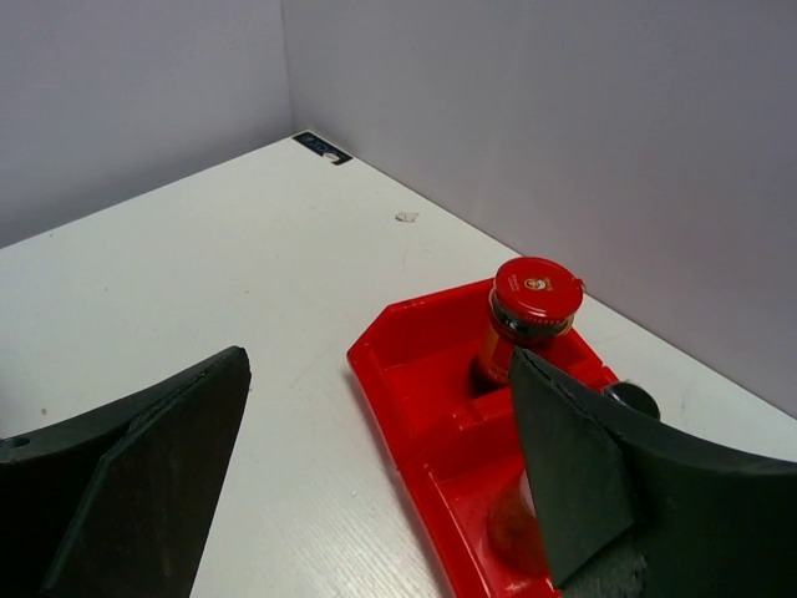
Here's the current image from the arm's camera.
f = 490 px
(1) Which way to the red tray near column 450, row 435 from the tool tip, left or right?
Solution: Right, no doubt.
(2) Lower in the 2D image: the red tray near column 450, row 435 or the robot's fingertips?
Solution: In the 2D image, the red tray near column 450, row 435 appears lower than the robot's fingertips.
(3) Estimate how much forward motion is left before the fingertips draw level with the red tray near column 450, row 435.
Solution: Looks like 2.5 in.
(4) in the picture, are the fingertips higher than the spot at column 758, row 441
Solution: Yes.
